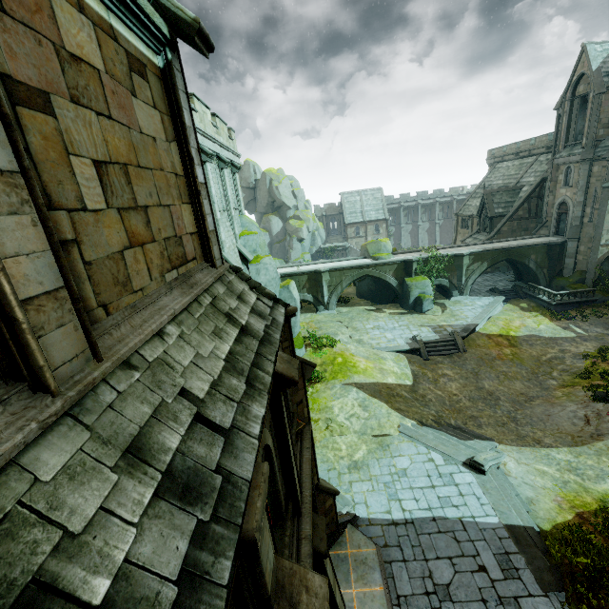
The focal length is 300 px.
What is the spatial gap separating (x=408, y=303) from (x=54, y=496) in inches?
1241

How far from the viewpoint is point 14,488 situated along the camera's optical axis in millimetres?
1750

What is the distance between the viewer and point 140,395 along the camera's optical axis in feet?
9.30

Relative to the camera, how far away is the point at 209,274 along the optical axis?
586 cm

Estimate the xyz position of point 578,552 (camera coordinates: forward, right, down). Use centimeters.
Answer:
(955, 858, 777)

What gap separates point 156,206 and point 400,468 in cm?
1440

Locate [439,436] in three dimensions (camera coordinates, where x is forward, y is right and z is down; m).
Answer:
(15.37, 6.80, 6.65)

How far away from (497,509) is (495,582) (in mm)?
2630

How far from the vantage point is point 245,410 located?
3.73 meters

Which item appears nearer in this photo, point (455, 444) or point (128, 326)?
point (128, 326)

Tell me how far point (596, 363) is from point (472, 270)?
47.4ft

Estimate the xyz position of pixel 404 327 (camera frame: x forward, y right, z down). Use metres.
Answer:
(27.52, 9.07, 2.11)

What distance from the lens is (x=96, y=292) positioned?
3.06 meters

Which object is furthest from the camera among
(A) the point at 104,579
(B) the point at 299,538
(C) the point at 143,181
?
(B) the point at 299,538

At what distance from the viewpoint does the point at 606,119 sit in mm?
27328

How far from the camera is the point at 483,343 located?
24.6 m

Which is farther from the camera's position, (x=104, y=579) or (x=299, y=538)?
(x=299, y=538)

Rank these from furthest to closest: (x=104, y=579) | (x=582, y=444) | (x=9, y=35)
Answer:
(x=582, y=444) → (x=9, y=35) → (x=104, y=579)

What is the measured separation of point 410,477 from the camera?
13.3 m

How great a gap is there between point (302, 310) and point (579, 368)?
23886mm

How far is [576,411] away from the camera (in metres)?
16.7

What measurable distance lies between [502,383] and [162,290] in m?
22.8
